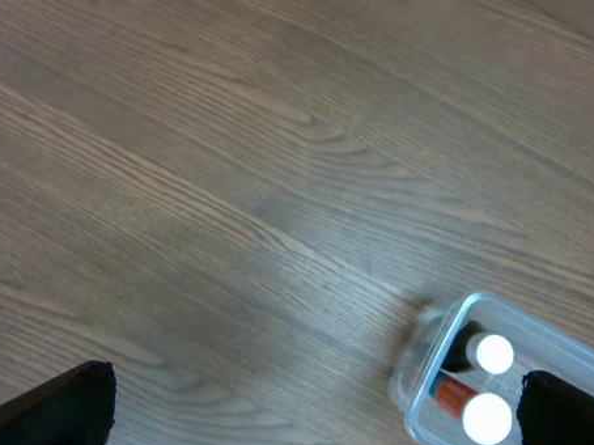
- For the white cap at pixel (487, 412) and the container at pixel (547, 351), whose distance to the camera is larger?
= container
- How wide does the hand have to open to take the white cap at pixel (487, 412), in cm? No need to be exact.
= 3
